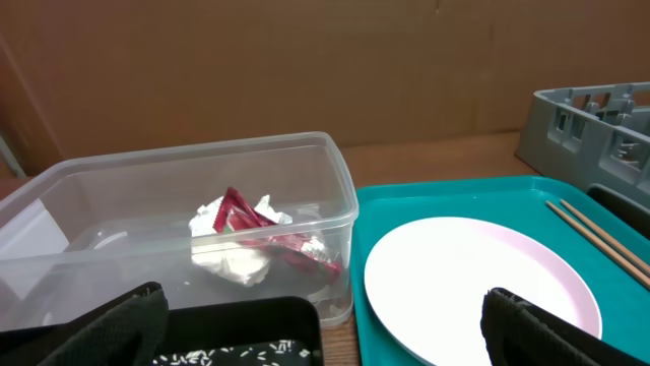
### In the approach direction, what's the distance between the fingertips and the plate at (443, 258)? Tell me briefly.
7.8 in from the fingertips.

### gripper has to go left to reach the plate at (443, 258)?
no

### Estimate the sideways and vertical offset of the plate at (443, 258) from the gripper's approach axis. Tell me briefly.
It's 4.7 in to the right and 5.7 in down.

